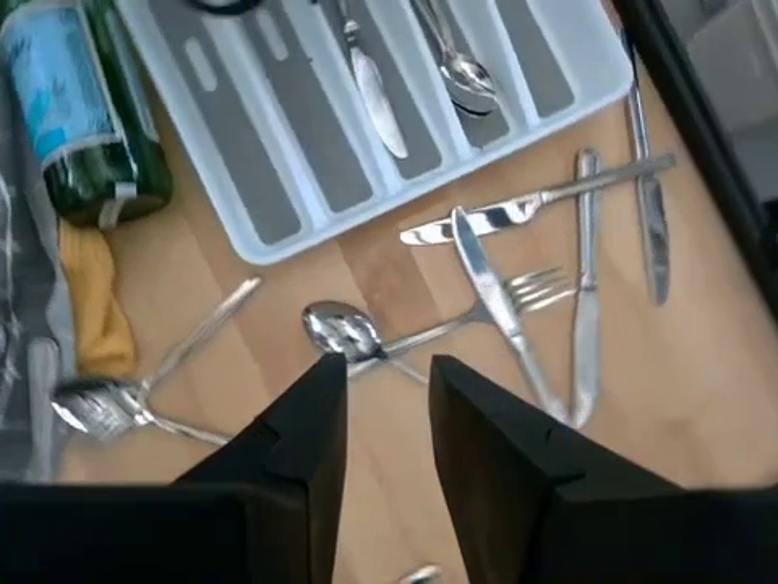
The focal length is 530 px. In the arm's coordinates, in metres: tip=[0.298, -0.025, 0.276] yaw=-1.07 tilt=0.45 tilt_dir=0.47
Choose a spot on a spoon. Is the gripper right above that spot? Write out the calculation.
Spoon: pixel (337, 325)
Going straight down, the gripper lands at: (349, 350)
Error right in the picture ≈ -0.008 m
Error up in the picture ≈ 0.019 m
Picture right, in the arm's axes = (cos(yaw), sin(yaw)) = (cos(-1.07), sin(-1.07)) = (0.480, -0.877)
Picture up, in the arm's axes = (-sin(yaw), cos(yaw)) = (0.877, 0.480)
Move = error right × picture right + error up × picture up = -0.008 × (0.480, -0.877) + 0.019 × (0.877, 0.480) = (0.013, 0.016) m
Target = tip + move = (0.298, -0.025) + (0.013, 0.016) = (0.311, -0.009) m
Length of the move = √(0.013² + 0.016²) = 0.021 m
Lined up (within 0.02 m)? 0.021 ≥ 0.02, so no
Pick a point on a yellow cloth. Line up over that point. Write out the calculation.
Yellow cloth: pixel (107, 356)
Going straight down, the gripper lands at: (349, 350)
Error right in the picture ≈ -0.171 m
Error up in the picture ≈ -0.004 m
Picture right, in the arm's axes = (cos(yaw), sin(yaw)) = (cos(-1.07), sin(-1.07)) = (0.480, -0.877)
Picture up, in the arm's axes = (-sin(yaw), cos(yaw)) = (0.877, 0.480)
Move = error right × picture right + error up × picture up = -0.171 × (0.480, -0.877) + (-0.004) × (0.877, 0.480) = (-0.086, 0.148) m
Target = tip + move = (0.298, -0.025) + (-0.086, 0.148) = (0.212, 0.123) m
Length of the move = √((-0.086)² + 0.148²) = 0.171 m
Lined up already (within 0.02 m)? 0.171 ≥ 0.02, so no
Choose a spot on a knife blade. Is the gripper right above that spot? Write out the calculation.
Knife blade: pixel (587, 309)
Going straight down, the gripper lands at: (349, 350)
Error right in the picture ≈ 0.188 m
Error up in the picture ≈ 0.031 m
Picture right, in the arm's axes = (cos(yaw), sin(yaw)) = (cos(-1.07), sin(-1.07)) = (0.480, -0.877)
Picture up, in the arm's axes = (-sin(yaw), cos(yaw)) = (0.877, 0.480)
Move = error right × picture right + error up × picture up = 0.188 × (0.480, -0.877) + 0.031 × (0.877, 0.480) = (0.117, -0.150) m
Target = tip + move = (0.298, -0.025) + (0.117, -0.150) = (0.415, -0.175) m
Length of the move = √(0.117² + (-0.150)²) = 0.190 m
Lined up (within 0.02 m)? 0.190 ≥ 0.02, so no
